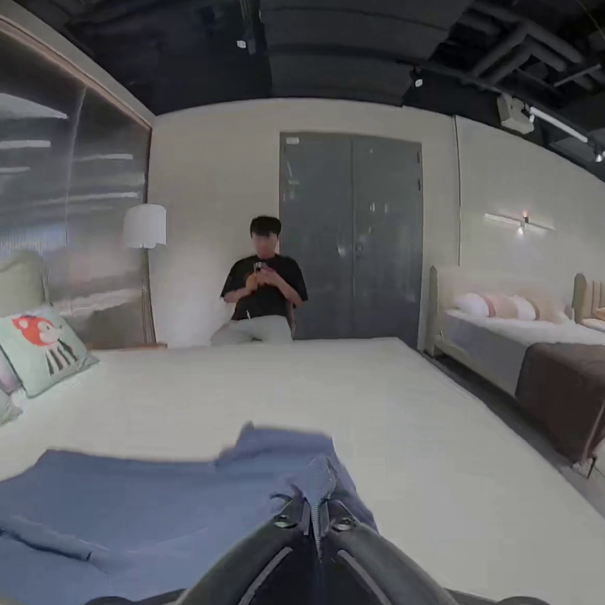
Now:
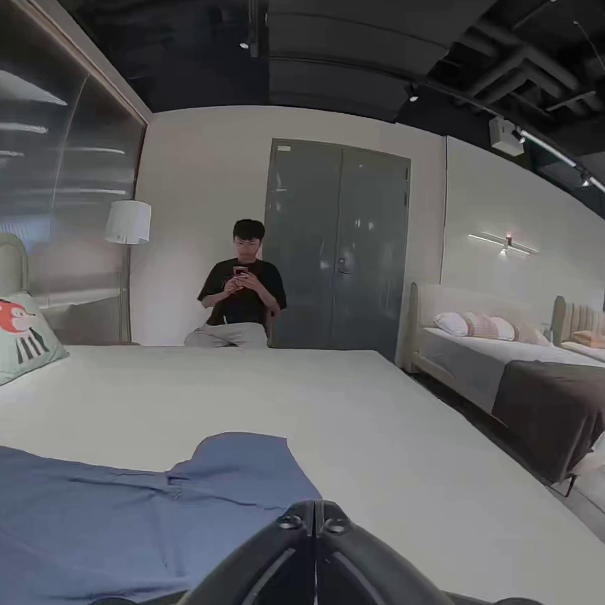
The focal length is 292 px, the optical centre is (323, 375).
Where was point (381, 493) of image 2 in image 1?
[404, 481]
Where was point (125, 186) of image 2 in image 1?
[136, 188]
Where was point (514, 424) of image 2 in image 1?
[536, 406]
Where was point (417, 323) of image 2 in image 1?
[438, 306]
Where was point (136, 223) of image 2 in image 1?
[151, 227]
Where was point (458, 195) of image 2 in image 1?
[471, 175]
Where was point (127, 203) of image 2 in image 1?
[141, 208]
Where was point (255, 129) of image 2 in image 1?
[262, 124]
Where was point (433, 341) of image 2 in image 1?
[455, 324]
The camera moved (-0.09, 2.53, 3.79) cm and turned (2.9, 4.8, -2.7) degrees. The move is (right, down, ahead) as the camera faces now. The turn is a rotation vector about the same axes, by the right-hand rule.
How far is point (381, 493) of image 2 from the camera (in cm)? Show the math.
Match in image 1: (404, 481)
Lens distortion: too large to triangulate
Estimated depth ≈ 42.1 cm
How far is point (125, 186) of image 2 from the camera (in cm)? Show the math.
Match in image 1: (136, 188)
Lens distortion: too large to triangulate
Estimated depth ≈ 200.9 cm
